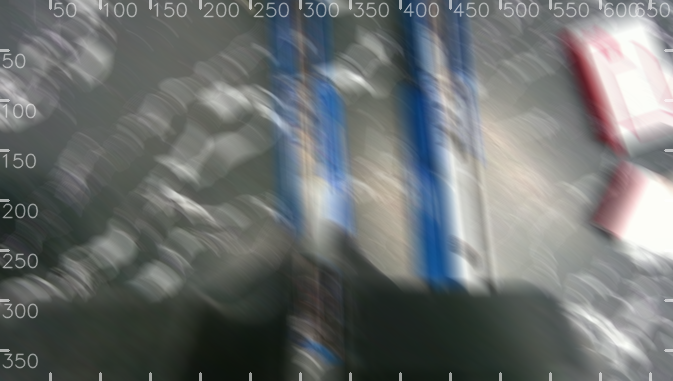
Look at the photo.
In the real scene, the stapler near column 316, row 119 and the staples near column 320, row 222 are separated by 0.06 m, point to point.
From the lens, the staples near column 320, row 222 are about 0.15 m away.
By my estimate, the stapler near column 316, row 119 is 0.18 m from the camera.
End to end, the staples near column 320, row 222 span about 0.03 m.
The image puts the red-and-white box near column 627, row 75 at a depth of 0.19 m.
